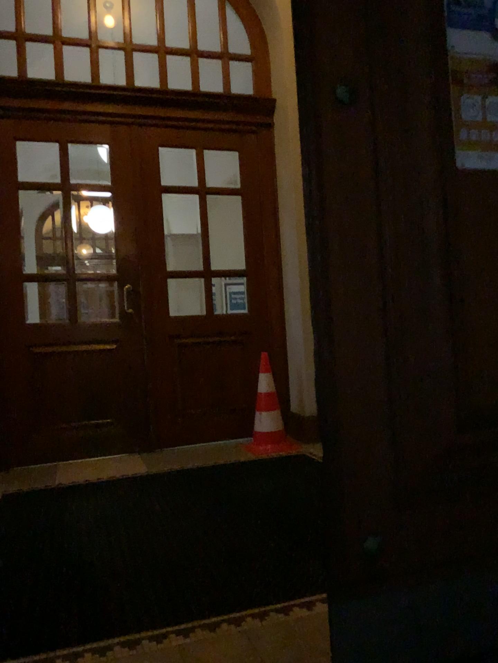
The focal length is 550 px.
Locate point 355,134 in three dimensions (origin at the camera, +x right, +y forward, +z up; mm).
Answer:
(261, 1336, 462)

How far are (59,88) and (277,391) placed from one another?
2.99 metres

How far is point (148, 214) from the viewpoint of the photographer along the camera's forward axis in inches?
174

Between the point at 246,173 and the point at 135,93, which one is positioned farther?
the point at 246,173

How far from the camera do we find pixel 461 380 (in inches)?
54.4

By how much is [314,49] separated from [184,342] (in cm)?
337

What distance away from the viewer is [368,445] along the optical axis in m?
1.32

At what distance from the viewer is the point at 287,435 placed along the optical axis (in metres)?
4.61

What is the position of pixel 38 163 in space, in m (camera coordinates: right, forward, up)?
(-1.61, 4.22, 1.24)

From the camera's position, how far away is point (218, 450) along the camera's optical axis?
14.0 ft

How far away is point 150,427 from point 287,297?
154cm

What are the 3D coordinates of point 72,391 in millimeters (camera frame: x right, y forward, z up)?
(-1347, 4223, -514)

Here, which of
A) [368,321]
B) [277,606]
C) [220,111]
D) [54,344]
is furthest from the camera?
[220,111]

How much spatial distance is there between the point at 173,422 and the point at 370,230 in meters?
3.38

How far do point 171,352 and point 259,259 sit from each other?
1.09m

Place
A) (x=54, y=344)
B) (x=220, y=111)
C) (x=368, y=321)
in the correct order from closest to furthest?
(x=368, y=321) < (x=54, y=344) < (x=220, y=111)

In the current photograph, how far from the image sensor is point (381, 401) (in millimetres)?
1337

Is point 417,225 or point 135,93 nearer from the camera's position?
point 417,225

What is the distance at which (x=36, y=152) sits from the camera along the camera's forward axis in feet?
13.8

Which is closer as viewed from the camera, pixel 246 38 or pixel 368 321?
pixel 368 321

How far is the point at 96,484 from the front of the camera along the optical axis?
344 cm

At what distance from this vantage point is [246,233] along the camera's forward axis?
4762 millimetres

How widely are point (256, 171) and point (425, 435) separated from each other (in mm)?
3751
